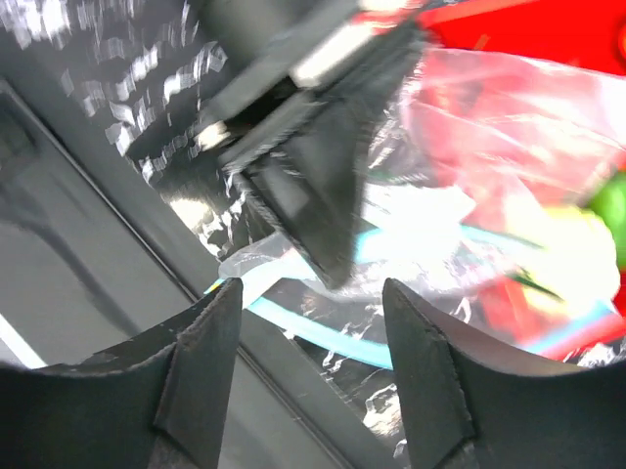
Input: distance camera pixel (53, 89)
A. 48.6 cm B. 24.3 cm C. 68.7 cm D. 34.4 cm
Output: D
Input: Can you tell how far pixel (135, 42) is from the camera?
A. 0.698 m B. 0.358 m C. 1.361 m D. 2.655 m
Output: B
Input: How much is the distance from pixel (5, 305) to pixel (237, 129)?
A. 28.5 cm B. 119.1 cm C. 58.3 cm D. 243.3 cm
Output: A
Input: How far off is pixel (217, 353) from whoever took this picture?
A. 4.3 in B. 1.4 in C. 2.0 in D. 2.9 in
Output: A
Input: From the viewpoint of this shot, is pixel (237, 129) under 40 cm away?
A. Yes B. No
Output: A
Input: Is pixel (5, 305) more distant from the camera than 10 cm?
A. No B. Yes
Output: B
